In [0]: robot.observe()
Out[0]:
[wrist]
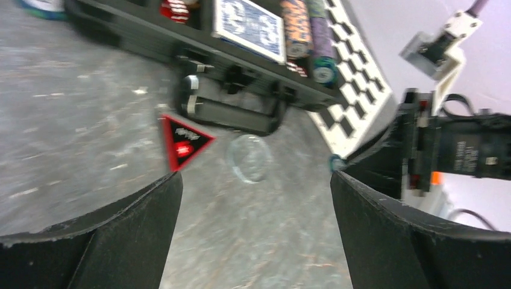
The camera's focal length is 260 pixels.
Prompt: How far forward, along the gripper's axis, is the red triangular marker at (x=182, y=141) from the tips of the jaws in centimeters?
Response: 8.4 centimetres

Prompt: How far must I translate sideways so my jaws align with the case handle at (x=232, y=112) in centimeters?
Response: Left 2.6 centimetres

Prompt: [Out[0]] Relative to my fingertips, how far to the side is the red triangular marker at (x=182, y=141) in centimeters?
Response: Left 7.2 centimetres

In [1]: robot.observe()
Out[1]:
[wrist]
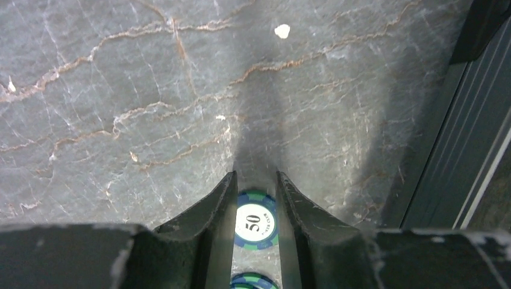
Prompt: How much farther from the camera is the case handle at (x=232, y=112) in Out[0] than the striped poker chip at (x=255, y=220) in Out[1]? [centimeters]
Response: 12.5 centimetres

